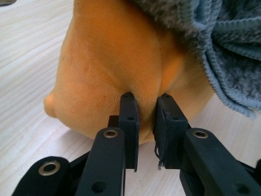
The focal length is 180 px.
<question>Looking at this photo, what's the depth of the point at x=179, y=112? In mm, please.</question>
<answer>80</answer>
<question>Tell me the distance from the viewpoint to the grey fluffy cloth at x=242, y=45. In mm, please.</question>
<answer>94</answer>
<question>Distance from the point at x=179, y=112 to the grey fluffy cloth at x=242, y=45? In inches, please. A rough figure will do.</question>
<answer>2</answer>
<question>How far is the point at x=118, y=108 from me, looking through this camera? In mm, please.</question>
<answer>103</answer>
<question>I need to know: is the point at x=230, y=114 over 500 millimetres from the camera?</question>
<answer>No</answer>
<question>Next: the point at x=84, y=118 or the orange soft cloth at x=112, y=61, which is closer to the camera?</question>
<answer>orange soft cloth at x=112, y=61</answer>
